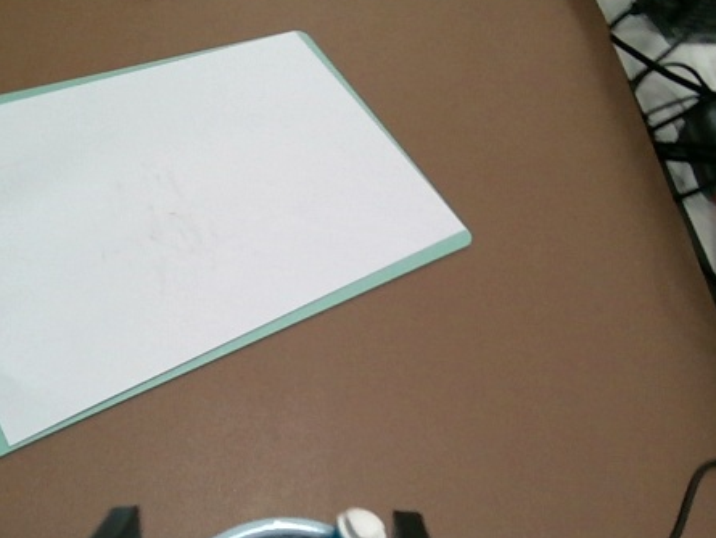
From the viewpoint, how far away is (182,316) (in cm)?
32.8

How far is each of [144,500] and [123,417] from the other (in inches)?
1.65

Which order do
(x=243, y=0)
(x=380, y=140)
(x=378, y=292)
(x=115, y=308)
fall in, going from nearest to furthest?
1. (x=115, y=308)
2. (x=378, y=292)
3. (x=380, y=140)
4. (x=243, y=0)

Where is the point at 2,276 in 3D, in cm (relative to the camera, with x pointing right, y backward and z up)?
(-18.7, -31.4, -0.3)

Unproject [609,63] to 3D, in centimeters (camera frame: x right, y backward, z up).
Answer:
(22.1, -58.2, 18.1)

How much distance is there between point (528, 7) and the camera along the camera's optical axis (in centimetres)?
60.2

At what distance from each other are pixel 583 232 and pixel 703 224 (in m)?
0.122

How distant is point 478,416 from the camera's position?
1.128 ft

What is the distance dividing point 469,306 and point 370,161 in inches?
4.80

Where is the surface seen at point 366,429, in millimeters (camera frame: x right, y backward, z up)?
(4, -322, -84)

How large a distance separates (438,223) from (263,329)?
14.5cm

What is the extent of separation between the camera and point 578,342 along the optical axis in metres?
0.393

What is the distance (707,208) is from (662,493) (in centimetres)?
26.2

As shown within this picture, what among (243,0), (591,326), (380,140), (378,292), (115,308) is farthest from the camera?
(243,0)

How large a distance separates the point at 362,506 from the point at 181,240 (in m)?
0.178

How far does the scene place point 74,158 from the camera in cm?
36.9

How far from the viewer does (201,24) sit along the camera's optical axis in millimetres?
471

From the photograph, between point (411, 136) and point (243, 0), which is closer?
point (411, 136)

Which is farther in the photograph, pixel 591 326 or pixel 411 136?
pixel 411 136

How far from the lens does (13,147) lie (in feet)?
1.188

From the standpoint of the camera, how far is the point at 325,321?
35.2cm

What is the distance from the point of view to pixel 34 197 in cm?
34.6

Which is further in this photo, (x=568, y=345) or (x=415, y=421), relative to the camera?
(x=568, y=345)
